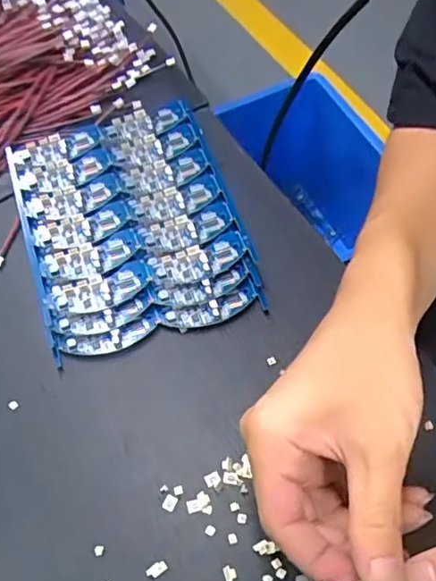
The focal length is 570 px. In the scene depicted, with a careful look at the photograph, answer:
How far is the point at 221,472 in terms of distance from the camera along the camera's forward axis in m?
0.314

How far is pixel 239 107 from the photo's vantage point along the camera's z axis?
1.132 metres

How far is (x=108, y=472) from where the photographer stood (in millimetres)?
317

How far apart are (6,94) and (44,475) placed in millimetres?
306

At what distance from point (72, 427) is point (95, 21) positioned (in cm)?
34.0

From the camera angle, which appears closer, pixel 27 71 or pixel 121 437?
pixel 121 437

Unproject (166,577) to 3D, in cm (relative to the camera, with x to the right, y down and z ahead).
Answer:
(-2.7, 15.1, 28.4)

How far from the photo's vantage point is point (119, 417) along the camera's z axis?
1.102 ft

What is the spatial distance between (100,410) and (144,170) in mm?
174

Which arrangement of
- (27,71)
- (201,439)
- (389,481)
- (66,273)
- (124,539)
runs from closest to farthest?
1. (389,481)
2. (124,539)
3. (201,439)
4. (66,273)
5. (27,71)

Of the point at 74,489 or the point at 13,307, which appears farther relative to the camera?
the point at 13,307

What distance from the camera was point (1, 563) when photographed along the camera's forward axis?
0.286m

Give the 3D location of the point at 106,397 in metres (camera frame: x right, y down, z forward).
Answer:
(-0.069, 0.066, 0.343)

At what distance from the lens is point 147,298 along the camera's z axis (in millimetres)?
362

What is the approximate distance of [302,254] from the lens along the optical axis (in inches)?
15.32

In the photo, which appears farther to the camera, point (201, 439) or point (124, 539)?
point (201, 439)

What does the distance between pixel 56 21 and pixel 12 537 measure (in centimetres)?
39.4

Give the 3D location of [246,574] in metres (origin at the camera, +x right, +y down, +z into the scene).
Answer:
(0.015, 0.148, 0.284)

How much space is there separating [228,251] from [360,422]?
17.1 cm

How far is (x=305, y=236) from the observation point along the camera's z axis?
0.397 m

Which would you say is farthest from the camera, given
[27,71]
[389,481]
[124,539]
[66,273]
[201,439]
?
[27,71]

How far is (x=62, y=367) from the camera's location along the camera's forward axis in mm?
351

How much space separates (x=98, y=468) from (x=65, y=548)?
1.85 inches
